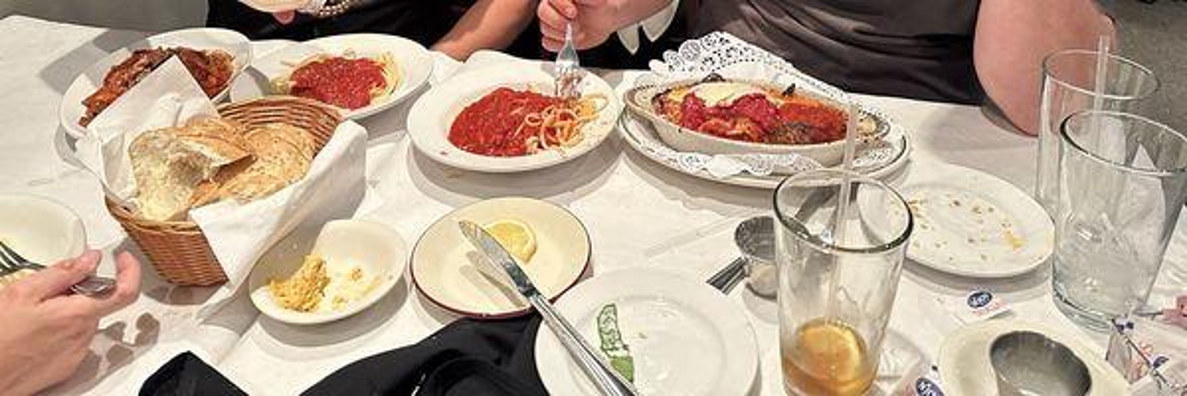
Tell me which of the white dinner plate seen at (683, 161) and the spot at (831, 313) is more distant from the lens.
white dinner plate seen at (683, 161)

depth from camera for the wicker bread basket seen at (186, 236)
(in m) Number only.
1.26

Distance, the small white plate seen at (483, 84) to the cloth napkin seen at (224, 216)? (in m) Number only.
0.41

Relative to the camera, is the cloth napkin seen at (224, 216) farther off than the small white plate seen at (483, 84)? True or false?
False.

Give me the depth of the spot at (459, 105). (in m) Number only.
1.56

